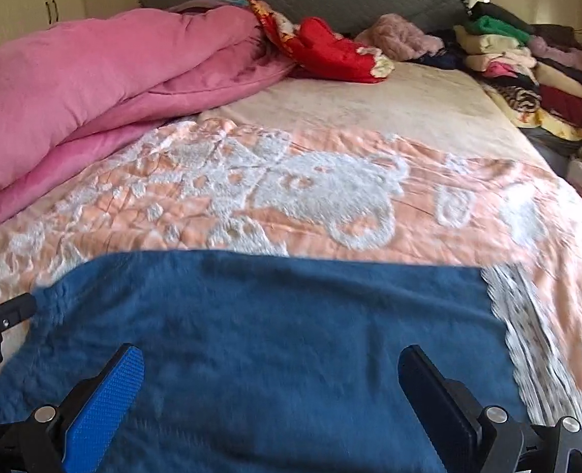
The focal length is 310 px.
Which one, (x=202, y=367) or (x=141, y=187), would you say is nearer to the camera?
(x=202, y=367)

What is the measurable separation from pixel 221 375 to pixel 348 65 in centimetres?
88.0

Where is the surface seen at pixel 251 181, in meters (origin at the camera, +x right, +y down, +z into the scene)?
(-0.053, -0.075, 0.414)

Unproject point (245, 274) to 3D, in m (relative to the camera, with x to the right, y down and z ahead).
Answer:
(-0.040, 0.034, 0.273)

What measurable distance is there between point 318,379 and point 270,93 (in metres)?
0.737

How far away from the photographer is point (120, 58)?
1.345 ft

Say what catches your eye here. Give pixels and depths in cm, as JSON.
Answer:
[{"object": "rolled pink duvet", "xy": [96, 95], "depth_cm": 39.5}]

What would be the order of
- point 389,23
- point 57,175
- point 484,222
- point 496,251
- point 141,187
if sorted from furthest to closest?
point 389,23
point 57,175
point 141,187
point 484,222
point 496,251

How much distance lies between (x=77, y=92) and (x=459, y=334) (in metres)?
0.576

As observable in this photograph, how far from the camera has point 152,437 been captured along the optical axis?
0.166 m

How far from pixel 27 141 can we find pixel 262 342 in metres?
0.436

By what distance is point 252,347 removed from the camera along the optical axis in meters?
0.226

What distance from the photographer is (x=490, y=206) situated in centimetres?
37.7

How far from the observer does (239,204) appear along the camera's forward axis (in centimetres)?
37.4

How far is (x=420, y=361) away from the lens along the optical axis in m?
0.090

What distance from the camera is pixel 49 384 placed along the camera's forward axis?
0.180 metres

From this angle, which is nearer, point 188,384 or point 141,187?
point 188,384

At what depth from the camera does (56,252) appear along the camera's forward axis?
30.5 centimetres
